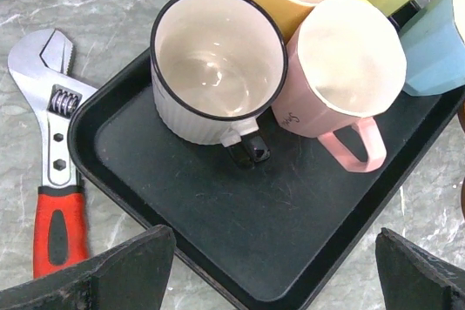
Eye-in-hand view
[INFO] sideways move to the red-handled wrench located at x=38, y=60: left by 18.4 centimeters
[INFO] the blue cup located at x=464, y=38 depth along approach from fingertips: 19.2 centimeters
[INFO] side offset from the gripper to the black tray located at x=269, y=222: left by 1.2 centimeters
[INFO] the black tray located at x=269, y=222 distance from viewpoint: 34.1 centimeters
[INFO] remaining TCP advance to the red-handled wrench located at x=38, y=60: 17.0 centimeters
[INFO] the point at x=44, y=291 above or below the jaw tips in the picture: below
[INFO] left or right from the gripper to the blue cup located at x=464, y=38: right
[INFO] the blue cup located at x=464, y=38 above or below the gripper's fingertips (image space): above
